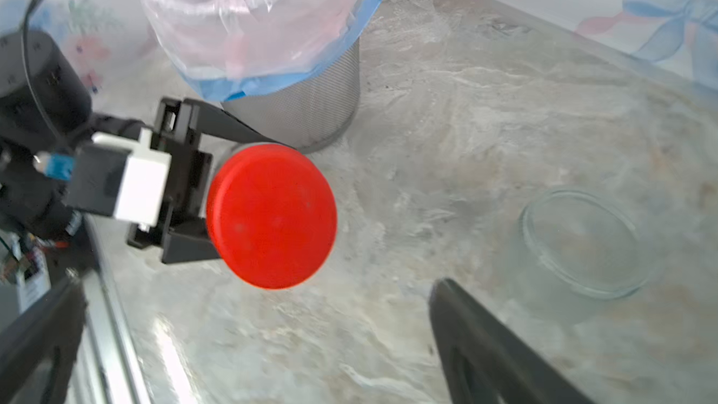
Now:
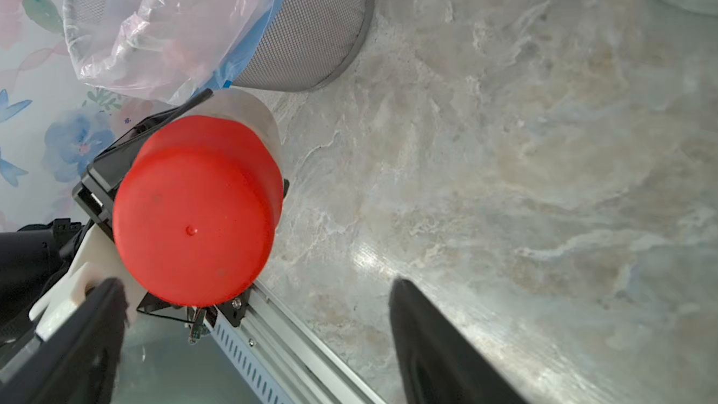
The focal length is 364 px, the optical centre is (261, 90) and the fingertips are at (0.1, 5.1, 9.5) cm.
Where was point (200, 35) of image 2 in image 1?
[259, 48]
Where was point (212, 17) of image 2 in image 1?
[276, 45]
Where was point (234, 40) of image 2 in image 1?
[270, 71]
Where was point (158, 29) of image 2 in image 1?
[246, 20]
